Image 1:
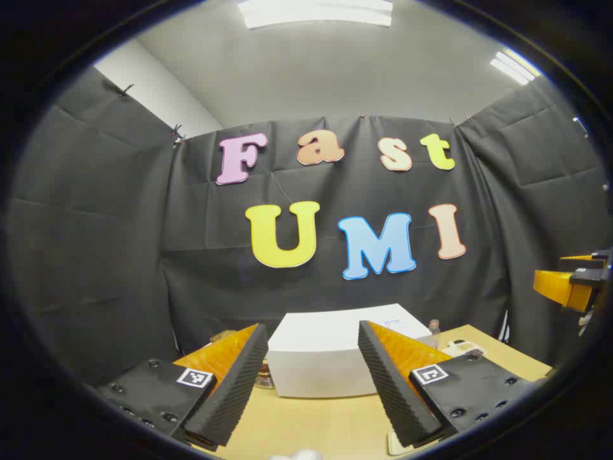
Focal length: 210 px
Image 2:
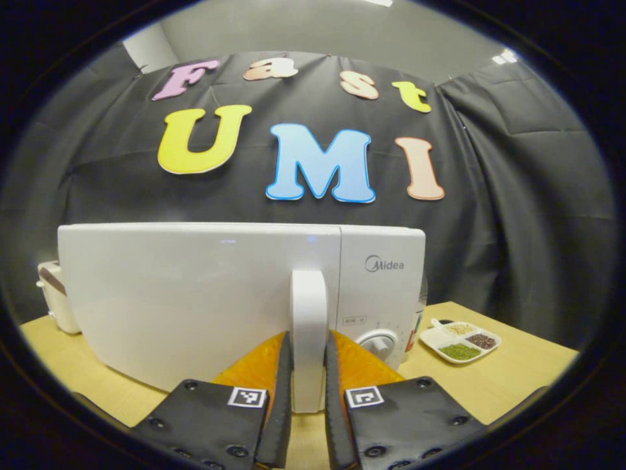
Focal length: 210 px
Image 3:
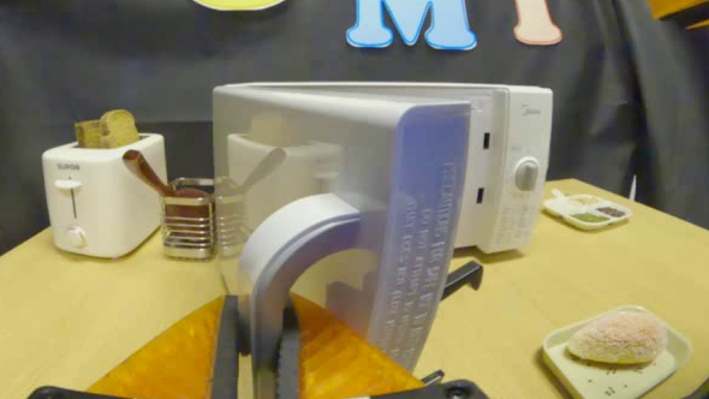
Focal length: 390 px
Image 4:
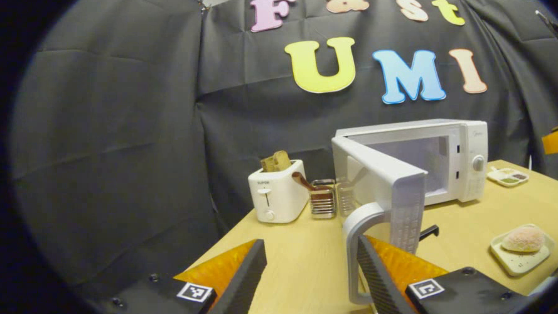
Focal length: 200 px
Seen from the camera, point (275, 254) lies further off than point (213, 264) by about thirty-one centimetres.
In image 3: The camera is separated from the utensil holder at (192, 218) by fifty centimetres.
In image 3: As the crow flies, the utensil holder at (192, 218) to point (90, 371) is twenty-nine centimetres.
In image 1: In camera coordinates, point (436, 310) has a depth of seventy-nine centimetres.
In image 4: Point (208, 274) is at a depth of nine centimetres.
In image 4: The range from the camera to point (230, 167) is ninety-seven centimetres.
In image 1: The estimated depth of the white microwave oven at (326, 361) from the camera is forty centimetres.
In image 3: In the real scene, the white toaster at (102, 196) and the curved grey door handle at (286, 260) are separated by forty-two centimetres, point to point.
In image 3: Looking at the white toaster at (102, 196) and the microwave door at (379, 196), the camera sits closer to the microwave door.
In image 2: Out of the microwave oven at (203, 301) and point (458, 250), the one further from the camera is point (458, 250).
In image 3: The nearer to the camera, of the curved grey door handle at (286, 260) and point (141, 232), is the curved grey door handle at (286, 260).
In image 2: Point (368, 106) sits seventy-three centimetres from the camera.
